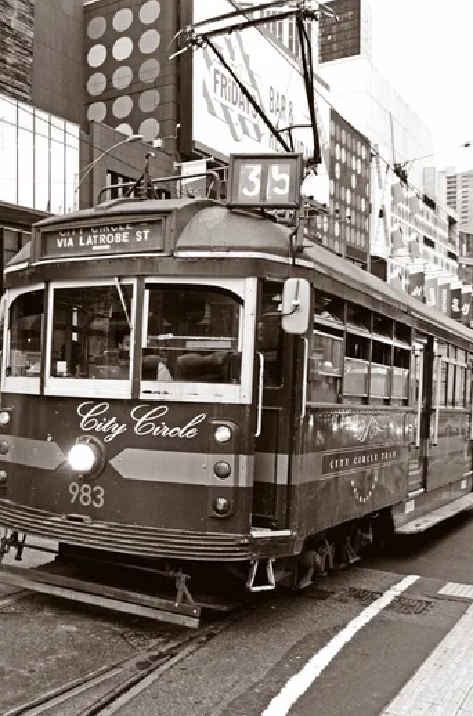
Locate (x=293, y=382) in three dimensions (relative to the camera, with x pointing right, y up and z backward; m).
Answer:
(0.43, -0.18, -5.89)

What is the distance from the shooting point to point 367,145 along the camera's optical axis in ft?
251

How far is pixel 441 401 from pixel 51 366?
6.30m

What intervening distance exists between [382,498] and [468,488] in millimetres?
5679

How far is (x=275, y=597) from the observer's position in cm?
686

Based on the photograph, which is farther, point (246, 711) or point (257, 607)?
point (257, 607)

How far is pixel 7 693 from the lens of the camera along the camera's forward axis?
457 cm

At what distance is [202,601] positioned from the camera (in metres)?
5.83

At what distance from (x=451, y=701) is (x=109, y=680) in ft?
6.78

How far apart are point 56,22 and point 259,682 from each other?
41.4m

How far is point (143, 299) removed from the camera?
568cm

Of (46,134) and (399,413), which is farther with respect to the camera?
(46,134)

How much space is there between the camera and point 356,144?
248ft

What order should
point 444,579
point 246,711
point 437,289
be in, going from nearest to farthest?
point 246,711, point 444,579, point 437,289

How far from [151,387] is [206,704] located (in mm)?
2115

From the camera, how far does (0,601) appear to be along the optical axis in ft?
20.5

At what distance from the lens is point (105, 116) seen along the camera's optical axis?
41.6 m

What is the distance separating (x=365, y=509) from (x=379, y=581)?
0.82 meters

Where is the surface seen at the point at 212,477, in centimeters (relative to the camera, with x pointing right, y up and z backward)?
(-17, -82, -544)

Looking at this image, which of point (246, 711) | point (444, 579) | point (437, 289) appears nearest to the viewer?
point (246, 711)

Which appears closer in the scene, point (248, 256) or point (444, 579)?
point (248, 256)

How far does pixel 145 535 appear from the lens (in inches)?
216

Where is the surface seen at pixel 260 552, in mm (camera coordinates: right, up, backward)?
(171, -1370, -5567)
